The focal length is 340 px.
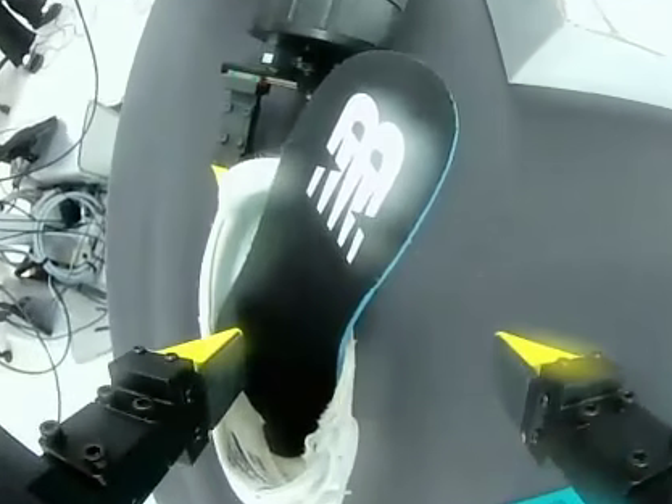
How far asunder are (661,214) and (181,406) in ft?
1.36

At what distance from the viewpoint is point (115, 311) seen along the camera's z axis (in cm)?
26.8

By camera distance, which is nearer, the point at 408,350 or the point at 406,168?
the point at 406,168

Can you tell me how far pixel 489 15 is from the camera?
9.50 inches

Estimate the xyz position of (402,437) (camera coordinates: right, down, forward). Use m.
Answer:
(0.051, 0.157, 0.253)

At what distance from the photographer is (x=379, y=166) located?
114mm

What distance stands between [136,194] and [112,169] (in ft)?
0.14

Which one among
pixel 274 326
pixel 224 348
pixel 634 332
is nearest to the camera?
pixel 224 348

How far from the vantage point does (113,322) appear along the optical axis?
26.9cm

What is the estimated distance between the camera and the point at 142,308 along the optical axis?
0.871 feet

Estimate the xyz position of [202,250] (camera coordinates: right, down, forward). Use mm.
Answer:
(-108, 1, 260)

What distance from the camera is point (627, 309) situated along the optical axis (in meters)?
0.24

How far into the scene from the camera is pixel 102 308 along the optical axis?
0.86 meters

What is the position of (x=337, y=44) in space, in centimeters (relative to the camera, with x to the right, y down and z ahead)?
(-0.1, -8.0, 11.4)

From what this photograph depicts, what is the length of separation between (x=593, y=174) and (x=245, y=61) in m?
0.33

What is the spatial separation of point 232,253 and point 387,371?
0.15 metres

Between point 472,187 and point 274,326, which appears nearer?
point 274,326

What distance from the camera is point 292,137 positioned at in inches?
4.94

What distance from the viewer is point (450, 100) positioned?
0.321 feet

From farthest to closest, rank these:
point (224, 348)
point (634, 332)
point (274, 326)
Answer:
point (634, 332) > point (274, 326) > point (224, 348)

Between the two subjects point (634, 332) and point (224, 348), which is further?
point (634, 332)

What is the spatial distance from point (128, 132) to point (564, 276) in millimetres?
415

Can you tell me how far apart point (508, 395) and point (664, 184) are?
0.34m
